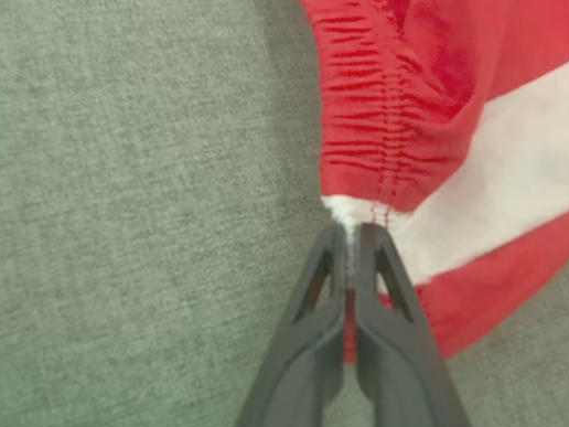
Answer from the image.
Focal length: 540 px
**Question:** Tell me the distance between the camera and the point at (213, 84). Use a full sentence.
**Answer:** The point at (213, 84) lies at roughly 13.5 cm from the camera.

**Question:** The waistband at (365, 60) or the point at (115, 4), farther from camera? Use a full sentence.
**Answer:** Between the waistband at (365, 60) and the point at (115, 4), the greater distance from the camera belongs to the point at (115, 4).

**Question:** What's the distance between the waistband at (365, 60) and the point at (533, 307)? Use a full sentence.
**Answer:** The segment joining the waistband at (365, 60) and the point at (533, 307) has a length of 7.5 cm.

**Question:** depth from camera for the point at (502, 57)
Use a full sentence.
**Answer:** In camera coordinates, the point at (502, 57) has a depth of 12.9 cm.

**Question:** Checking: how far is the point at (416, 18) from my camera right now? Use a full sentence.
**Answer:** The distance between the camera and the point at (416, 18) comes out to 12.4 cm.

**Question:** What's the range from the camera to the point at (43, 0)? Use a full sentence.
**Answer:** Measured from the camera, the point at (43, 0) is 13.5 cm away.

